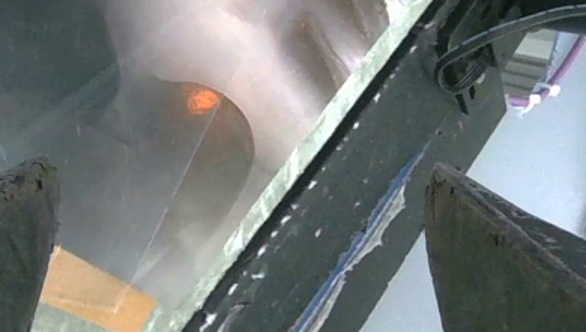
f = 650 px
Compare the depth of the surface at (487, 47) and the surface at (35, 20); which is closer to the camera?
a. the surface at (487, 47)
b. the surface at (35, 20)
b
please estimate depth for the surface at (480, 84)
a. 15.1 cm
b. 41.9 cm
c. 69.7 cm
d. 25.1 cm
b
Where along the depth axis is the surface at (450, 26), counting from the camera?
a. 24.6 cm
b. 87.8 cm
c. 37.6 cm
d. 57.5 cm
c
How far does the surface at (391, 178) lie from the point of view of this shot?
a. 38.3 cm
b. 73.6 cm
c. 141.2 cm
a
The surface at (266, 299): more than 20 cm from the lens or not?
a. Yes
b. No
a
Please report the distance between the lens and the surface at (41, 47).
a. 20.0 cm
b. 12.7 cm
c. 8.1 cm
a
